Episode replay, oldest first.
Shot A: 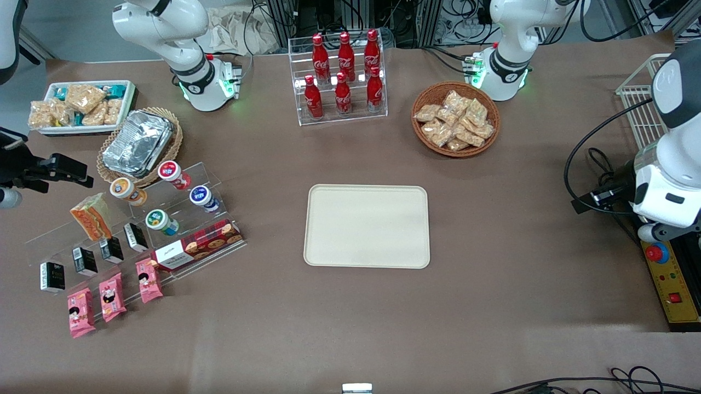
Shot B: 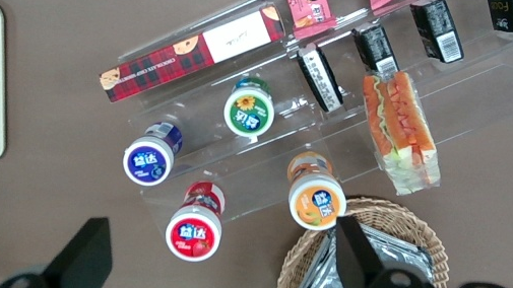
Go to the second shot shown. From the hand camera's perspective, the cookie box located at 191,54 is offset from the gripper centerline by five centimetres up.
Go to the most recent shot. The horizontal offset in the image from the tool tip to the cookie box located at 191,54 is six centimetres to the left.
